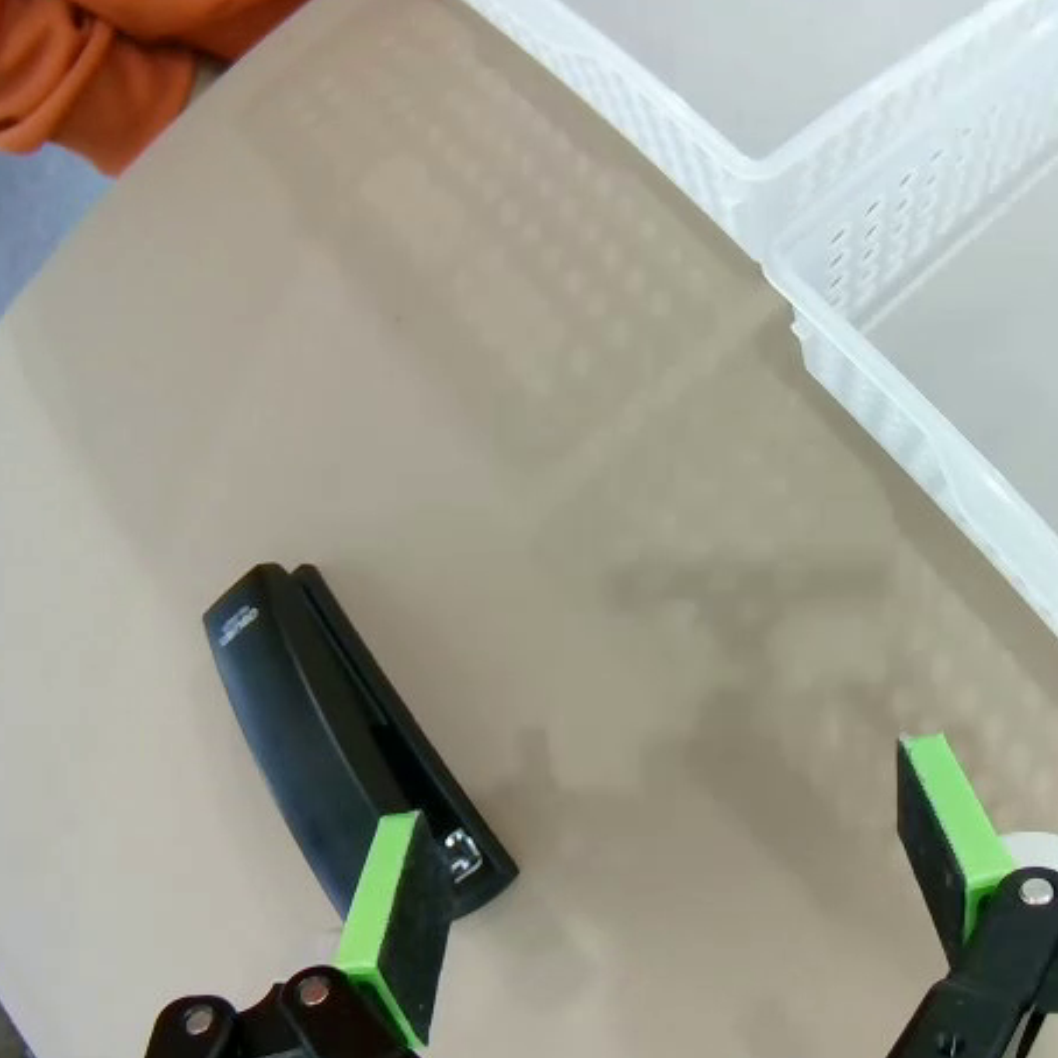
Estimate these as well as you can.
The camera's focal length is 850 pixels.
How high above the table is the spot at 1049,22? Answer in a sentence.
Its height is 7.2 cm.

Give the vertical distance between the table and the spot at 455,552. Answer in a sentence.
Its height is 0.0 cm.

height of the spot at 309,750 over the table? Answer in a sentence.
It's 4.7 cm up.

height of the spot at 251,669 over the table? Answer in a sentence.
It's 4.2 cm up.

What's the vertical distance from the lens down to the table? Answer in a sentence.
It's 24.7 cm up.

